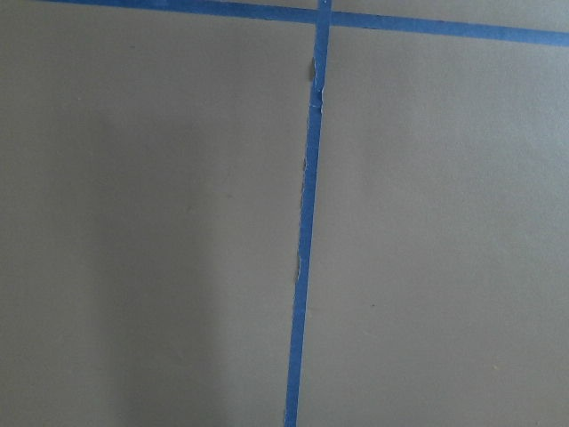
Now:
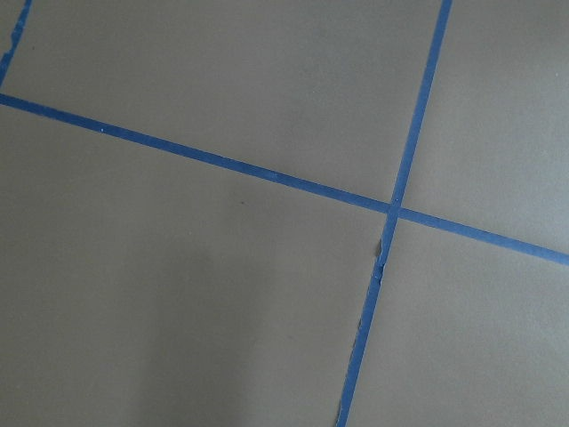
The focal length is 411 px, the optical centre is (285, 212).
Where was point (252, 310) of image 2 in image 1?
[177, 174]
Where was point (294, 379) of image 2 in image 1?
[243, 239]
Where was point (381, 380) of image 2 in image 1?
[340, 221]
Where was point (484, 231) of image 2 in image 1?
[440, 21]
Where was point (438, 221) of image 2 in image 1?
[380, 19]
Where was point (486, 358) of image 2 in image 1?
[456, 173]
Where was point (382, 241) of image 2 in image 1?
[315, 60]
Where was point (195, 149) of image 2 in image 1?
out of view
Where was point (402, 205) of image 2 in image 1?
[333, 8]
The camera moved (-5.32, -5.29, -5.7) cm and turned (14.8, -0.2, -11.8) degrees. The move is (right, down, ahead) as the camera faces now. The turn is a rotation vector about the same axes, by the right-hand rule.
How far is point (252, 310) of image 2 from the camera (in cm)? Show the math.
Match in image 1: (177, 174)
Lens distortion: small
Without the rotation = (177, 174) rotated by (-14.8, 0.2, 11.8) degrees = (177, 259)
Disparity in x = 177 - 252 = -75 px
Pixels from centre = 177 - 285 = -108 px
Depth = (focal length × move right - pixels from centre × move ahead) / disparity = (411 × (-5.32) - (-108) × (-5.7)) / (-75) = (-2186.52 - 615.6) / (-75) = -2802.12 / (-75) = 37.4 cm
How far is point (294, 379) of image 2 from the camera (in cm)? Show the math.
Match in image 1: (243, 239)
Lens distortion: small
Without the rotation = (243, 239) rotated by (-14.8, 0.2, 11.8) degrees = (226, 339)
Disparity in x = 226 - 294 = -68 px
Pixels from centre = 226 - 285 = -59 px
Depth = (focal length × move right - pixels from centre × move ahead) / disparity = (411 × (-5.32) - (-59) × (-5.7)) / (-68) = (-2186.52 - 336.3) / (-68) = -2522.82 / (-68) = 37.1 cm
